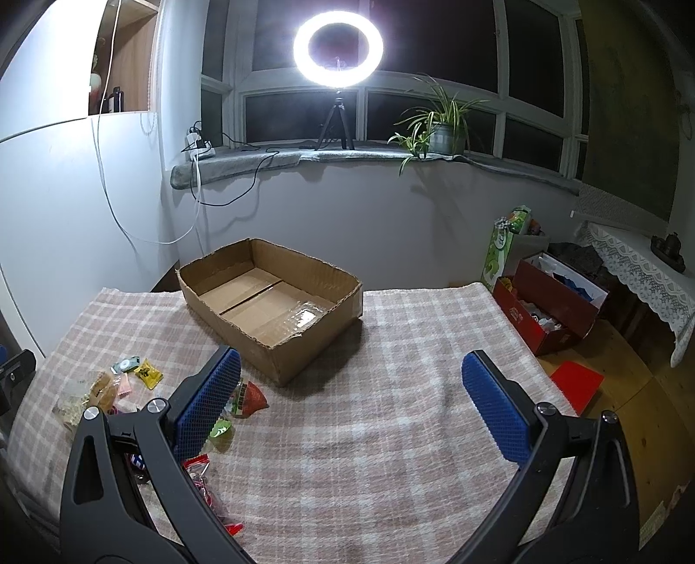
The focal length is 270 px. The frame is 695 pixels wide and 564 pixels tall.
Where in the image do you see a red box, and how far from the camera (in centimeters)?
[551,308], 62.0 centimeters

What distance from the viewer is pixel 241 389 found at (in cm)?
24.7

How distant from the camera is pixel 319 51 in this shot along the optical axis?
59.8cm

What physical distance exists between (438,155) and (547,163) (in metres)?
1.490

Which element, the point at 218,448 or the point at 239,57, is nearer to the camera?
the point at 218,448

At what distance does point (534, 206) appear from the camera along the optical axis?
804mm

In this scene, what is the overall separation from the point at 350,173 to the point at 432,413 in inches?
26.04

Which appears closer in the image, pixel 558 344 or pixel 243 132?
pixel 558 344

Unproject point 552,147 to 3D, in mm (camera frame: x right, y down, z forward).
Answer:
(1514, -941, 1393)

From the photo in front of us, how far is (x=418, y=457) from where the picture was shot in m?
0.199

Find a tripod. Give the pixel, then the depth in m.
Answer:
(339, 114), 0.726 m

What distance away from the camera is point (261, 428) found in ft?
0.744

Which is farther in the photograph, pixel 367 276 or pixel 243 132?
pixel 243 132

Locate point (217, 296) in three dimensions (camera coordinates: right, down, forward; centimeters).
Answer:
(-22.2, 3.7, 41.2)

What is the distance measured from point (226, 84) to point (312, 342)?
1446mm

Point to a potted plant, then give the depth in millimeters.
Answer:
(442, 125), 640 millimeters

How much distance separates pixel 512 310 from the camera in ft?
2.378

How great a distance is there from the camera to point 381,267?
2.909ft

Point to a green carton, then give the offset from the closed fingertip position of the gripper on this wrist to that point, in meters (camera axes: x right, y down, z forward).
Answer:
(500,256), offset (0.519, -0.098, 0.686)

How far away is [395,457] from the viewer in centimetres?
20.2

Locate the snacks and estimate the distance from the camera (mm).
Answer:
[148, 373], 254 mm

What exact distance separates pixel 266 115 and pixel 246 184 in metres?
0.859
